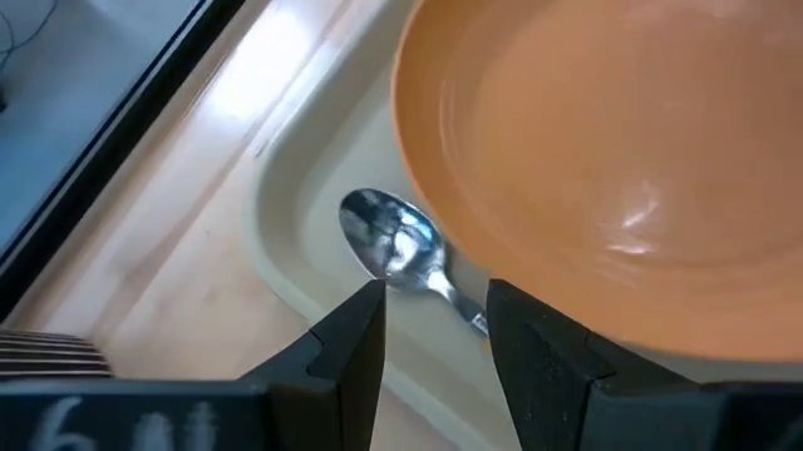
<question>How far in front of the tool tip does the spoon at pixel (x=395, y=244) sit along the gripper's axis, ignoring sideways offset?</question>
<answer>9.5 cm</answer>
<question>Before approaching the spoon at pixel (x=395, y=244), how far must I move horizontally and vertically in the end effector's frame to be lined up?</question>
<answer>left: 1.5 cm, down: 2.3 cm</answer>
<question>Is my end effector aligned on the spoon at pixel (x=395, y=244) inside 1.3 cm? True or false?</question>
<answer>false</answer>
